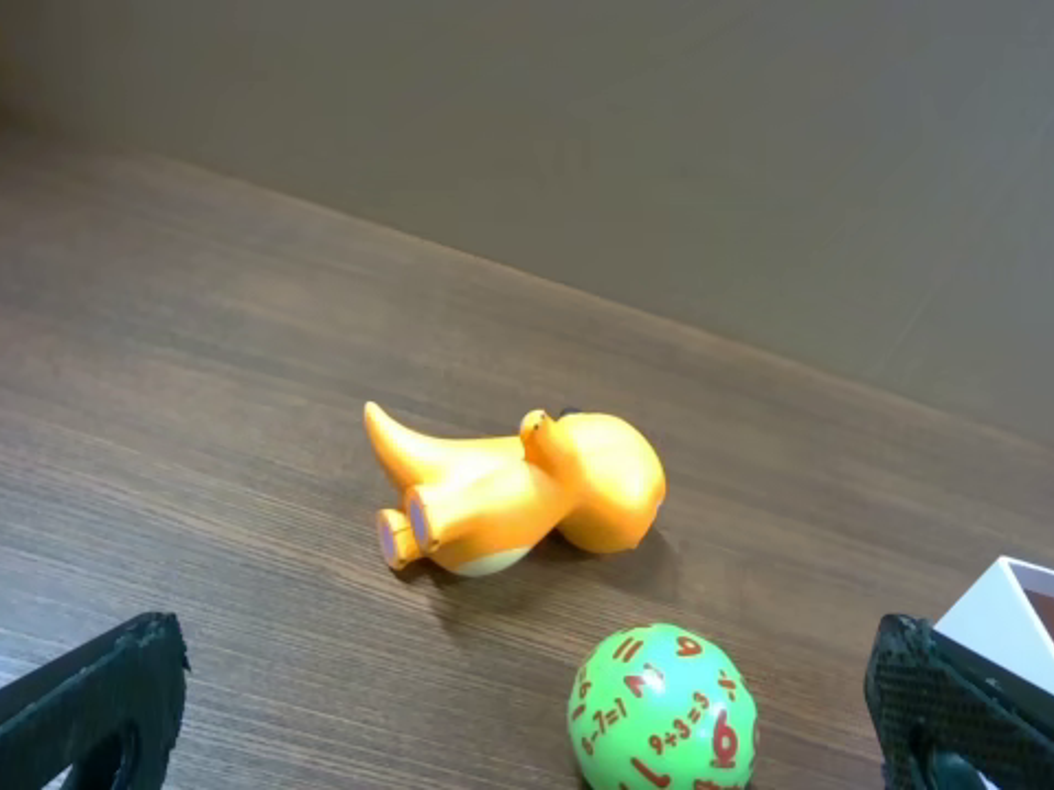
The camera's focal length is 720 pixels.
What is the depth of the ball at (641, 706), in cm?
24.4
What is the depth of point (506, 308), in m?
0.566
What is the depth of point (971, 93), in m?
0.506
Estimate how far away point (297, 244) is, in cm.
55.6
